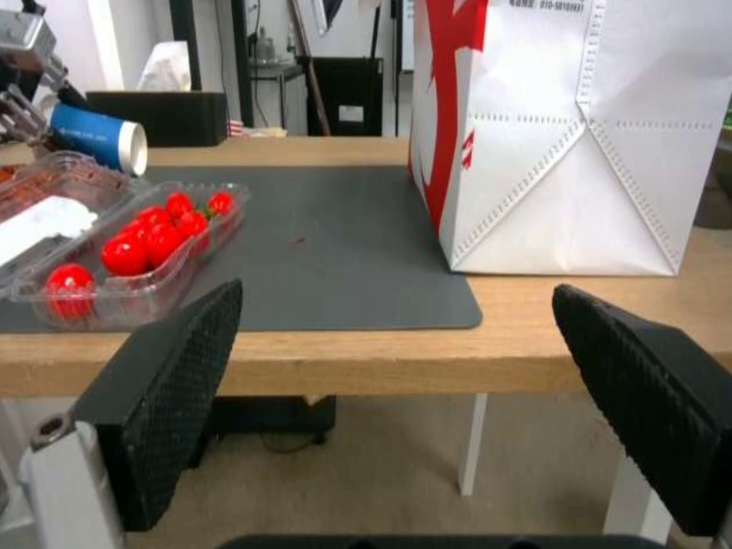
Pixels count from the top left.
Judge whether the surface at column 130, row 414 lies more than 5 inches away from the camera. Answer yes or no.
no

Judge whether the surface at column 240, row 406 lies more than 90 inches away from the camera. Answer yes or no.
no

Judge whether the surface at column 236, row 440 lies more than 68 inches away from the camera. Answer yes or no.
no

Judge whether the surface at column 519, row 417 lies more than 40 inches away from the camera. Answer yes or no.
yes

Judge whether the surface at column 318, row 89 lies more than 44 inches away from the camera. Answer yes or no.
yes

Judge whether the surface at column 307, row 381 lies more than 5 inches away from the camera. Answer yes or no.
yes

